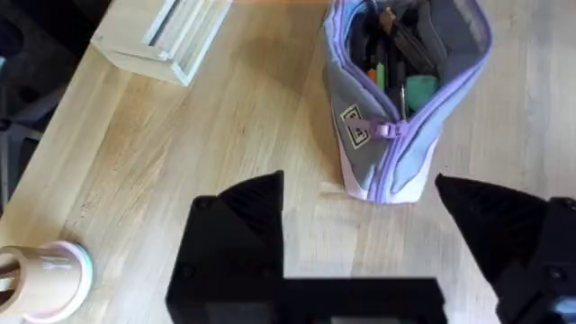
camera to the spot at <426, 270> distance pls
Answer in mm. 298 mm
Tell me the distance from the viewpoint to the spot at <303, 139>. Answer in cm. 36.1 cm
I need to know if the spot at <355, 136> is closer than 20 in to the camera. yes
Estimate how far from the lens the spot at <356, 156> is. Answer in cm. 30.2 cm
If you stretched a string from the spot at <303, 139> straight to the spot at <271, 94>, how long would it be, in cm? 7.2 cm
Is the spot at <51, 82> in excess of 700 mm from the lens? yes
